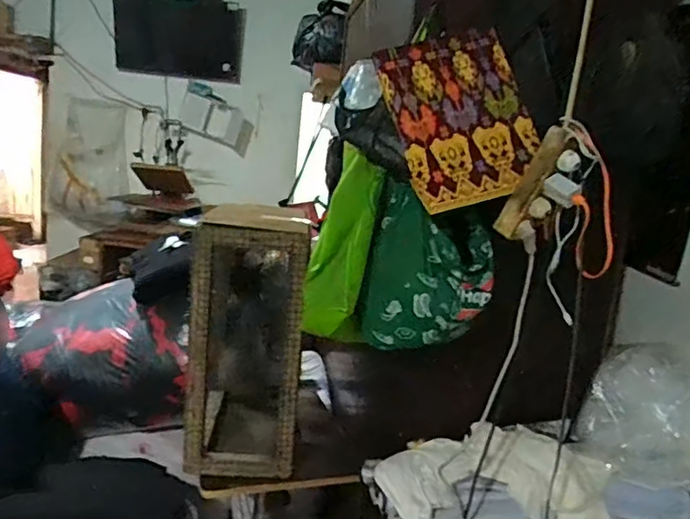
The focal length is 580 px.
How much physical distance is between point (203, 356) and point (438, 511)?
590mm

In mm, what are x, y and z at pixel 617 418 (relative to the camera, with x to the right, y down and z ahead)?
(653, 380, 1379)

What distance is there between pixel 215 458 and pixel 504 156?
91.0 cm

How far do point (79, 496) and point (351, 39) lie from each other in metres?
1.66

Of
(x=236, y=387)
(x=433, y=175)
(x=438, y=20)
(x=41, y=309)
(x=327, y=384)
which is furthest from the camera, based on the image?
(x=41, y=309)

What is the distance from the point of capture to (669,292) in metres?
1.48

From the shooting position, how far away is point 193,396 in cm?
123.2

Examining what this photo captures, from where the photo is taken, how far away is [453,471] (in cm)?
134.2

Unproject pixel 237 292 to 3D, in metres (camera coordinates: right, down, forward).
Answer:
(-0.280, 0.086, 1.501)

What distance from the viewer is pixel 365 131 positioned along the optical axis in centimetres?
114.0

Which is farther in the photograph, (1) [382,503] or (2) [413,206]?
(1) [382,503]

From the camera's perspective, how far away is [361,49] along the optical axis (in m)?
1.88

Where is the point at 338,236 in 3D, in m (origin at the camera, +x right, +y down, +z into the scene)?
(-0.013, -0.046, 1.152)

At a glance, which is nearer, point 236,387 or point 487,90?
point 487,90

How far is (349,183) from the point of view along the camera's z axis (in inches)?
47.14

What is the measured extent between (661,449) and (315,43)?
6.489 ft

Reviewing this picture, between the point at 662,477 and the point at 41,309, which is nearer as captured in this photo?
the point at 662,477

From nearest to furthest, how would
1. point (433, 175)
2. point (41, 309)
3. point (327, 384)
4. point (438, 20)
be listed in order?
point (433, 175) < point (438, 20) < point (327, 384) < point (41, 309)

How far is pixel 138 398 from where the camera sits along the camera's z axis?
5.880 ft

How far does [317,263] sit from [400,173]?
244 millimetres

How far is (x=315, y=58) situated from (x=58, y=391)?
5.476 ft

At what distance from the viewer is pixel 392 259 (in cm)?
115.9

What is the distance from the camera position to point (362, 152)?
1182 millimetres
